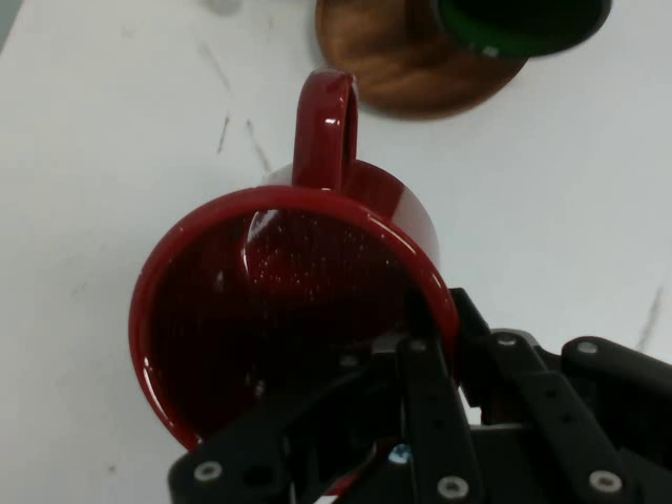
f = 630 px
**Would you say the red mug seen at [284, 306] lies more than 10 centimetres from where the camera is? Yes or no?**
yes

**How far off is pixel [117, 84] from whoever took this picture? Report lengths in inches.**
The depth is 17.4 inches.

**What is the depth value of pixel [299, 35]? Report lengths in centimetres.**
Depth: 43.8 centimetres.

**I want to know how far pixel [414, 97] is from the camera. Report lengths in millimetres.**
Maybe 415 millimetres.

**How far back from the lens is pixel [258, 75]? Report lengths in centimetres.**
Pixel [258, 75] sits about 43.4 centimetres away.

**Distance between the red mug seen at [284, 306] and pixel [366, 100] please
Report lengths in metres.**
Around 0.217 metres.

